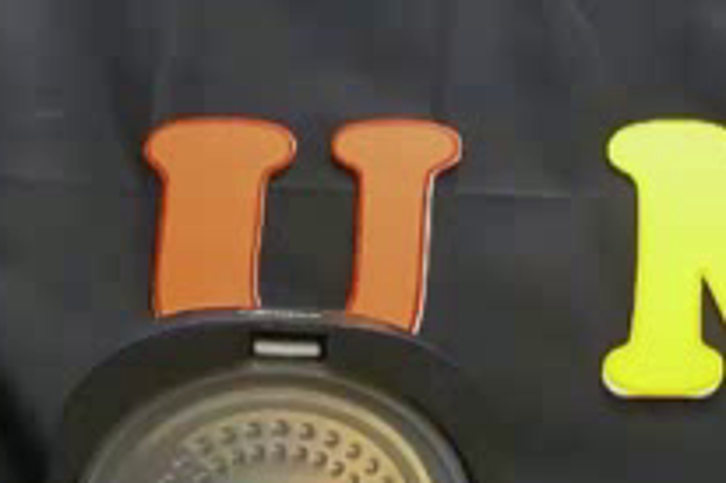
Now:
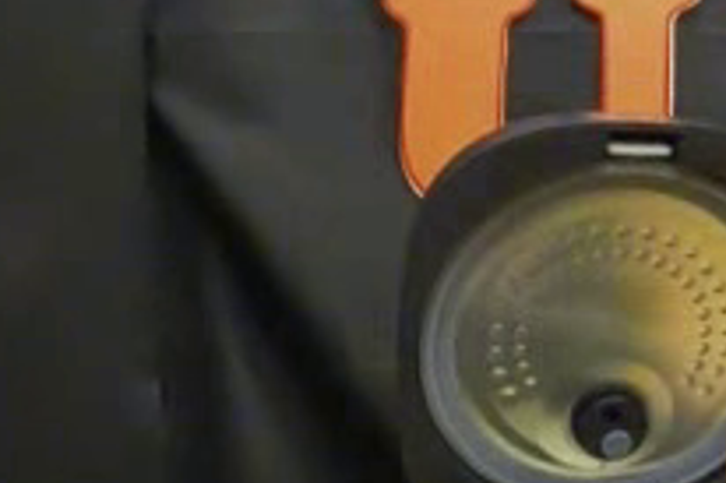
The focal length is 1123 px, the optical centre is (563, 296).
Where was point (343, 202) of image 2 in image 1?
[91, 350]
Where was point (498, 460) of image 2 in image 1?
out of view
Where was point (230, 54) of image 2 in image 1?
out of view
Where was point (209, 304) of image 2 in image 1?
out of view
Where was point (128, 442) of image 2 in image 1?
out of view
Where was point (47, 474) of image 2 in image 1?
out of view
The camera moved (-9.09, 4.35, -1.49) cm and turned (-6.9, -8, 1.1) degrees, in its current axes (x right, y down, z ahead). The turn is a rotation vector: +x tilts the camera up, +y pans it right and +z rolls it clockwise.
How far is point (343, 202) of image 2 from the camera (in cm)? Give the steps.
In image 1: (91, 350)
Lens distortion: too large to triangulate
Estimated depth ≈ 106.1 cm
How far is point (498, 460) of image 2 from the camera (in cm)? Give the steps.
In image 1: out of view, so can't triangulate
Estimated depth ≈ 56.8 cm
